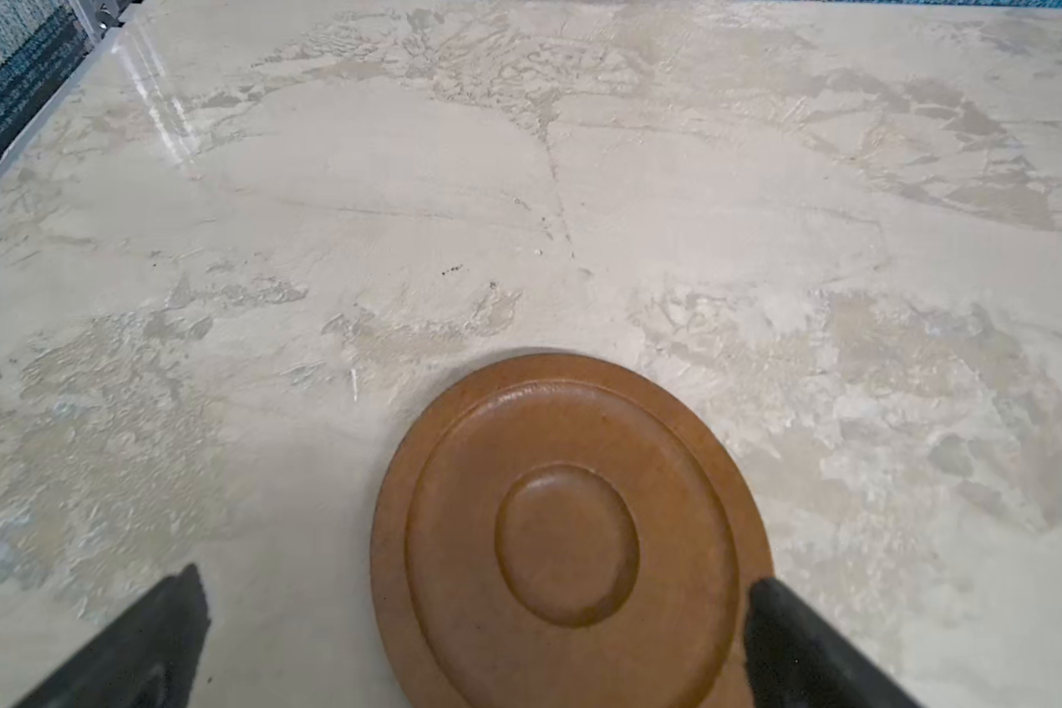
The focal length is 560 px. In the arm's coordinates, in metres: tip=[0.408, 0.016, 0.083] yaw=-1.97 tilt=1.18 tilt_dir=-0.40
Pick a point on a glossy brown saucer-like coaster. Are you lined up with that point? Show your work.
Glossy brown saucer-like coaster: at (566, 547)
Going straight down, the gripper lands at: (470, 677)
Gap right in the picture: about 0.029 m
Gap up in the picture: about 0.030 m
Picture right, in the arm's axes = (cos(yaw), sin(yaw)) = (cos(-1.97), sin(-1.97)) = (-0.389, -0.921)
Picture up, in the arm's axes = (-sin(yaw), cos(yaw)) = (0.921, -0.389)
Move = gap right * picture right + gap up * picture up = 0.029 * (-0.389, -0.921) + 0.030 * (0.921, -0.389) = (0.016, -0.038) m
Goal = tip + move = (0.408, 0.016) + (0.016, -0.038) = (0.424, -0.022) m
Distance to move = sqrt(0.016^2 + (-0.038)^2) = 0.041 m
Lined up (within 0.02 m)? 0.041 >= 0.02, so no
